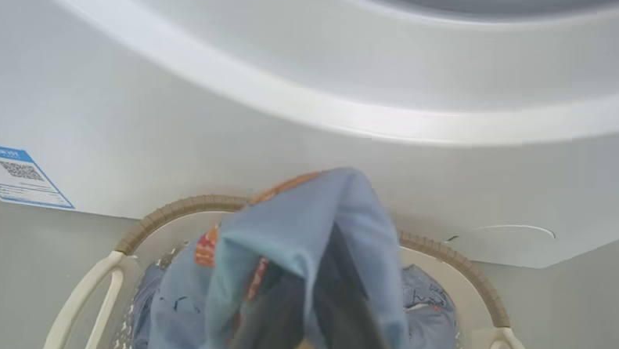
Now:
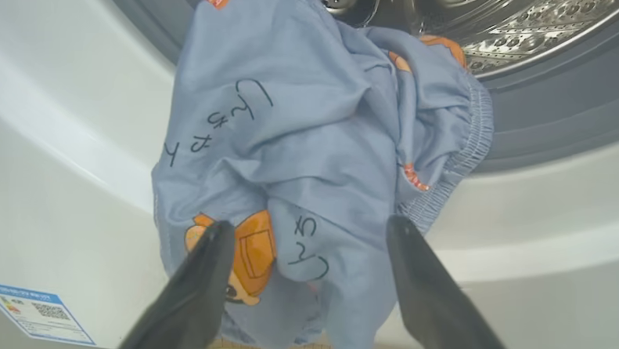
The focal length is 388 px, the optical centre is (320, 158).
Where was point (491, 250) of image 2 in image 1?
[511, 116]
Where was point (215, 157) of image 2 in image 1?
moved
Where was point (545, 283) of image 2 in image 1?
[558, 153]
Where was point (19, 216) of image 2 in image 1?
out of view
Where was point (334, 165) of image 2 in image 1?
moved
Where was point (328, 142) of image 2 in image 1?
moved
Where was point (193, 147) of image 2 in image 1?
moved
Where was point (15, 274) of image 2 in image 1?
out of view
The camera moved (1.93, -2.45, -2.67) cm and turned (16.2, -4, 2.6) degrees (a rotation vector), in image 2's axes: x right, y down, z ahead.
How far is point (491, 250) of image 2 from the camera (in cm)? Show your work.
Same point in image 1: (511, 116)
Lens distortion: small
Without the rotation = (511, 116) rotated by (-16.2, 4, -2.6) degrees = (548, 217)
Shift in x = 548 − 491 = 57 px
Pixels from centre = 548 − 320 = 228 px
Depth = (focal length × move right − pixels from centre × move ahead) / shift = (388 × 1.93 − 228 × (-2.67)) / 57 = (748.84 − (-608.76)) / 57 = 1357.6 / 57 = 23.8 cm
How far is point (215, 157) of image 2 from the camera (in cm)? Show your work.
Same point in image 1: it moved, so can't triangulate
Depth by eye ≈ 15.5 cm
